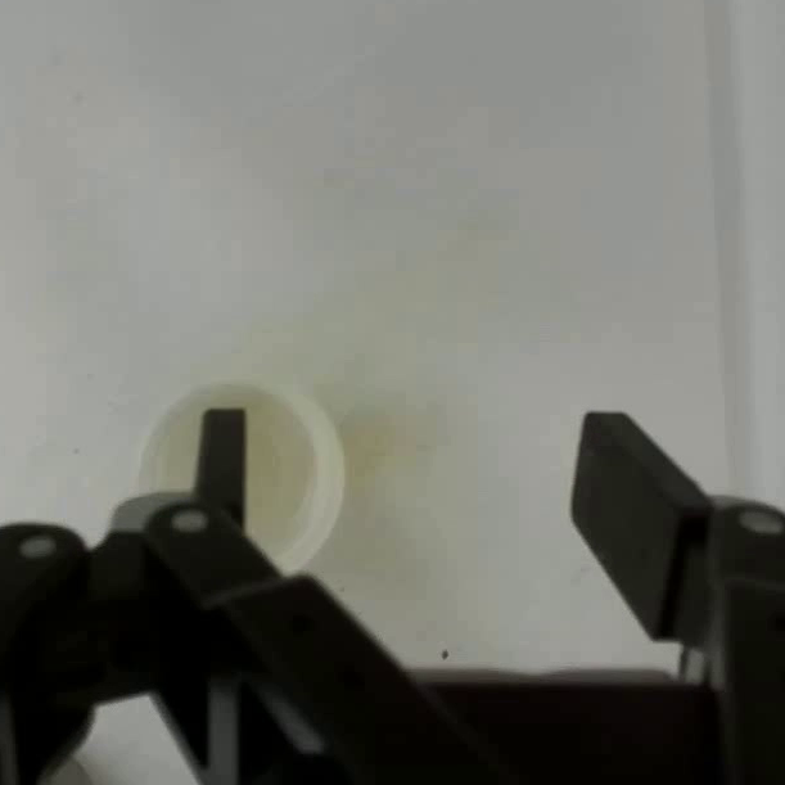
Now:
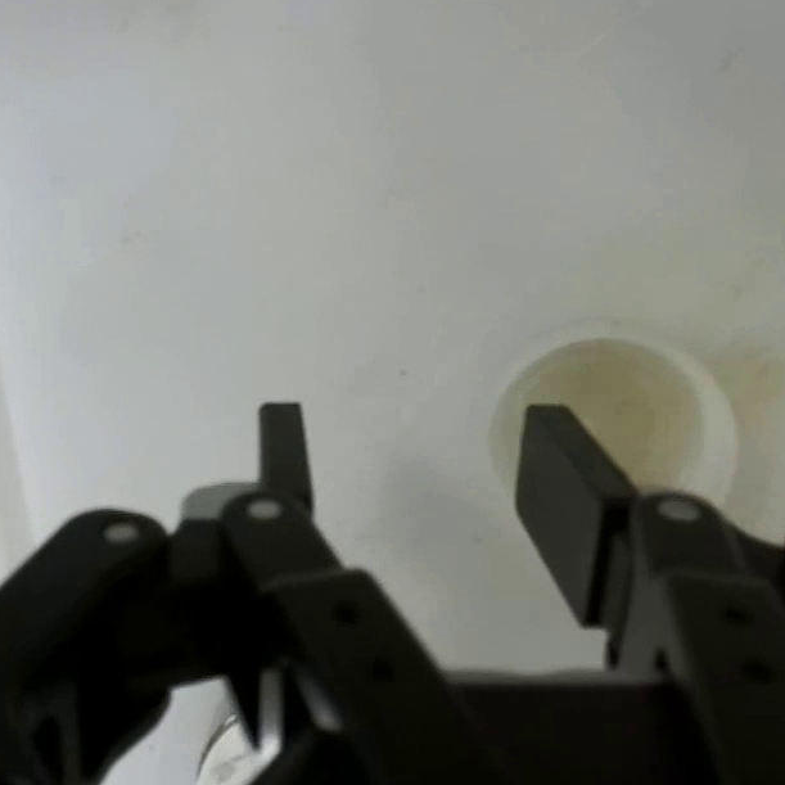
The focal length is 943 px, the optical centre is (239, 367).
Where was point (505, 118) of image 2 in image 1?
[152, 219]
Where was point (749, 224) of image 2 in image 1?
[356, 307]
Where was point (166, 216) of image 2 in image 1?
out of view
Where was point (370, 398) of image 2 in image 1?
[47, 474]
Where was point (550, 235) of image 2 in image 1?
[197, 320]
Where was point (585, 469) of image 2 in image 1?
on the gripper
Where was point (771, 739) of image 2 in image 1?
on the gripper
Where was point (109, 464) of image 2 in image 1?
out of view
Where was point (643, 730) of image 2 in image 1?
on the gripper
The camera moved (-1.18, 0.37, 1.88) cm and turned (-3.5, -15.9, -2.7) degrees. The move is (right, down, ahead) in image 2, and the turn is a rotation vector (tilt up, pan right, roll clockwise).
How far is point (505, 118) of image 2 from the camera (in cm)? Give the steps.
Same point in image 1: (152, 219)
Lens distortion: small
Without the rotation = (152, 219) rotated by (3.5, 15.9, 2.7) degrees = (425, 159)
Disparity in x = 425 - 505 = -80 px
Pixels from centre = 425 - 239 = 186 px
Depth = (focal length × move right - pixels from centre × move ahead) / disparity = (943 × (-1.18) - 186 × 1.88) / (-80) = (-1112.74 - 349.68) / (-80) = -1462.42 / (-80) = 18.3 cm
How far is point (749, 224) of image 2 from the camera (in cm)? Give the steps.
Same point in image 1: (356, 307)
Lens distortion: small
Without the rotation = (356, 307) rotated by (3.5, 15.9, 2.7) degrees = (645, 254)
Disparity in x = 645 - 749 = -104 px
Pixels from centre = 645 - 239 = 406 px
Depth = (focal length × move right - pixels from centre × move ahead) / disparity = (943 × (-1.18) - 406 × 1.88) / (-104) = (-1112.74 - 763.28) / (-104) = -1876.02 / (-104) = 18.0 cm
